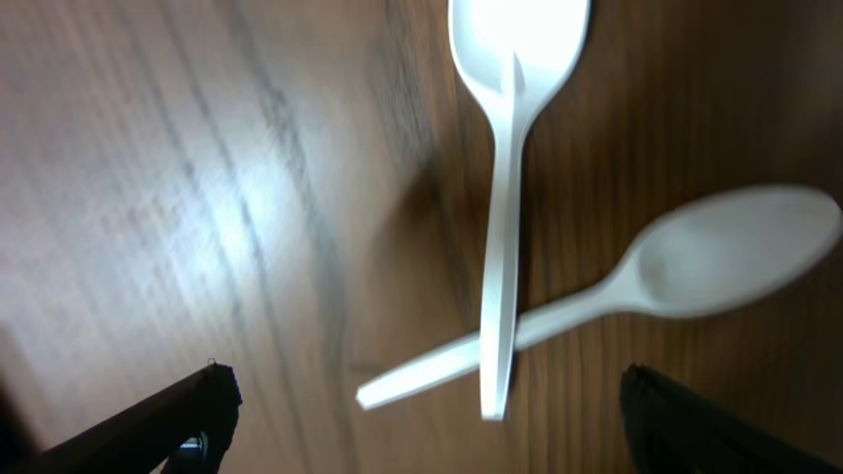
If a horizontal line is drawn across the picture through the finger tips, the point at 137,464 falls below it.
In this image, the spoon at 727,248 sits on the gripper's right.
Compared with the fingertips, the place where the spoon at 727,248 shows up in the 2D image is higher.
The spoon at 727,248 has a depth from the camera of 13.4 centimeters.
